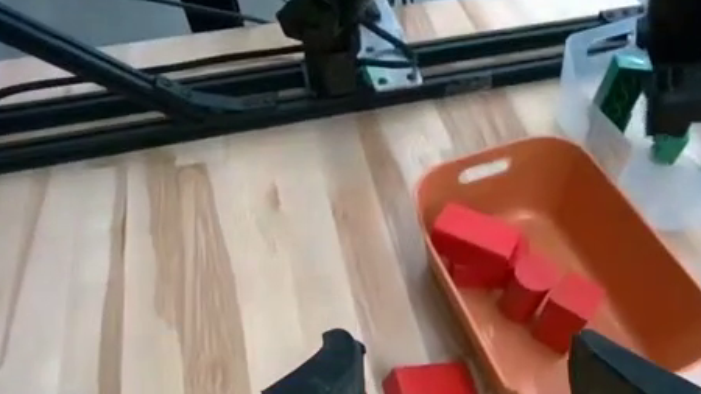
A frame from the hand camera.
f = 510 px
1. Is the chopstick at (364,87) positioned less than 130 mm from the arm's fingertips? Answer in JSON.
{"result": null}
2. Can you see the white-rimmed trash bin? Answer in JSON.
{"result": false}
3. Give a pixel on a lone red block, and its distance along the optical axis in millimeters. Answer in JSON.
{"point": [430, 386], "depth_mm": 354}
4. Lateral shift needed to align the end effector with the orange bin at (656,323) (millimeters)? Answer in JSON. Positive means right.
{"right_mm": 167}
